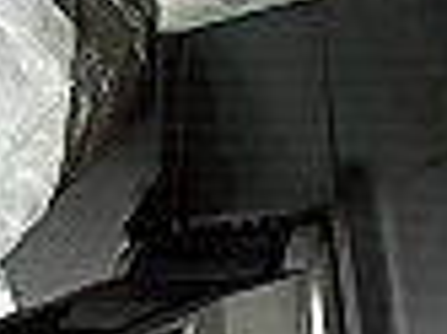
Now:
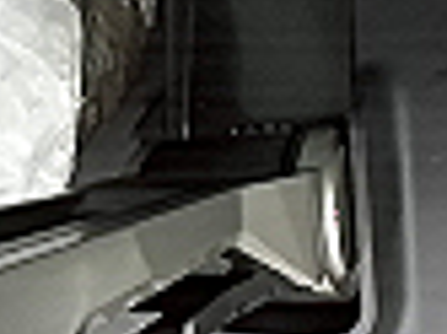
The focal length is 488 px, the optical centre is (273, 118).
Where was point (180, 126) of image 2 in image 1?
[166, 223]
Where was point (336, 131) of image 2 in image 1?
[320, 228]
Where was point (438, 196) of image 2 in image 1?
[423, 292]
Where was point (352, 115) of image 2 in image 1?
[335, 212]
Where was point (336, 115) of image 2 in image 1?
[320, 210]
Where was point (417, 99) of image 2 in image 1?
[396, 191]
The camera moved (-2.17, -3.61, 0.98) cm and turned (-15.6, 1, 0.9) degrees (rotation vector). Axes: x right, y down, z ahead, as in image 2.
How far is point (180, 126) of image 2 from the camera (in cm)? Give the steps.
In image 1: (166, 223)
Lens distortion: small
With the camera's turn undone = (166, 223) rotated by (15.6, -1, -0.9) degrees = (160, 90)
Shift in y = 90 - 126 = -36 px
Pixels from centre = 90 - 118 = -28 px
Depth = (focal length * move down - pixels from centre * move ahead) / shift = (488 * (-3.61) - (-28) * 0.98) / (-36) = (-1761.68 - (-27.44)) / (-36) = -1734.24 / (-36) = 48.2 cm
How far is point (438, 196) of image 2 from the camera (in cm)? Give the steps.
In image 1: (423, 292)
Lens distortion: small
With the camera's turn undone = (423, 292) rotated by (15.6, -1, -0.9) degrees = (407, 150)
Shift in y = 150 - 196 = -46 px
Pixels from centre = 150 - 118 = 32 px
Depth = (focal length * move down - pixels from centre * move ahead) / shift = (488 * (-3.61) - 32 * 0.98) / (-46) = (-1761.68 - 31.36) / (-46) = -1793.04 / (-46) = 39.0 cm
